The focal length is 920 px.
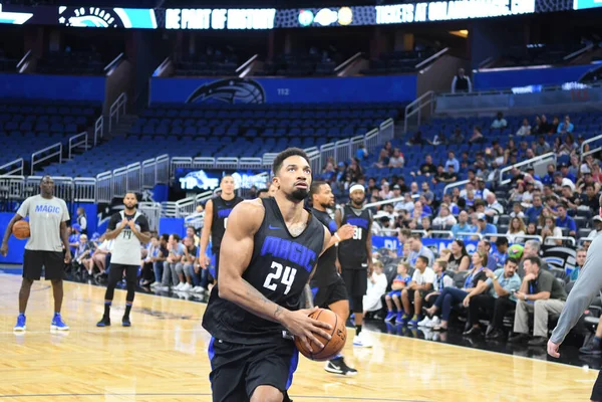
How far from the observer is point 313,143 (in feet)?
93.4

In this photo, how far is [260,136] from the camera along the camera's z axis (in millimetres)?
30000

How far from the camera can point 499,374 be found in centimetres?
912

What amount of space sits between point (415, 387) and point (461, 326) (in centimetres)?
506

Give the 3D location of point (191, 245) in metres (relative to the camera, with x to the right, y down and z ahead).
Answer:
(-2.21, 0.90, 18.50)

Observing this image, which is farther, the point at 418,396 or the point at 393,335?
the point at 393,335

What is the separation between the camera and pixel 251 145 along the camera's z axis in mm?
29031

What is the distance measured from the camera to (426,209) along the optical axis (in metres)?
18.1

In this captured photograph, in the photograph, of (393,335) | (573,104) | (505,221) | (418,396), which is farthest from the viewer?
(573,104)

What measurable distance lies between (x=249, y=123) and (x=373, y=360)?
72.1 feet

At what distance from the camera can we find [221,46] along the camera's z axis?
1506 inches

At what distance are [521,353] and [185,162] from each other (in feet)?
60.8

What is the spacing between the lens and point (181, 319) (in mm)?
13375

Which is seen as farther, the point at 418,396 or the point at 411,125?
the point at 411,125

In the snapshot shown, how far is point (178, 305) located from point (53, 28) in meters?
23.8

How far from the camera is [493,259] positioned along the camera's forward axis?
13109mm

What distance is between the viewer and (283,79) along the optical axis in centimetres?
3291

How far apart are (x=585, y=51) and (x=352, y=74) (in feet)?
26.7

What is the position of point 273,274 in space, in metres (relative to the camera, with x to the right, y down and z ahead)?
(-0.14, 0.37, 4.60)

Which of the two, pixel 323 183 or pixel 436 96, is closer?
pixel 323 183

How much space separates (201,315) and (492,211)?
5.94 m

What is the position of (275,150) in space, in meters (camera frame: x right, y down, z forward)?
(-0.78, -1.55, 28.16)

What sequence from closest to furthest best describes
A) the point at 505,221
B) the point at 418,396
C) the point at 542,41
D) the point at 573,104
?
the point at 418,396
the point at 505,221
the point at 573,104
the point at 542,41
